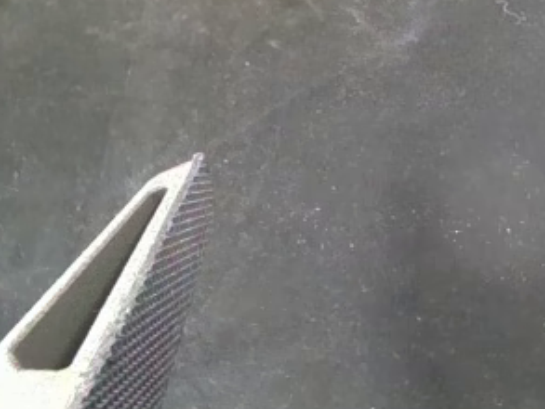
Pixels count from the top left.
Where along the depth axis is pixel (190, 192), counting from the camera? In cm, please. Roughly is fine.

Roughly 12cm

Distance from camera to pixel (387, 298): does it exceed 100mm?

Yes

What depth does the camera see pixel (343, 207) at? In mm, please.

Roughly 204mm

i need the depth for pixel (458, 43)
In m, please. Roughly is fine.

Roughly 0.22m

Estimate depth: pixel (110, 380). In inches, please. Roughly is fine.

Roughly 4in

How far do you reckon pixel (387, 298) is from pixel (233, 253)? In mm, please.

Roughly 53mm

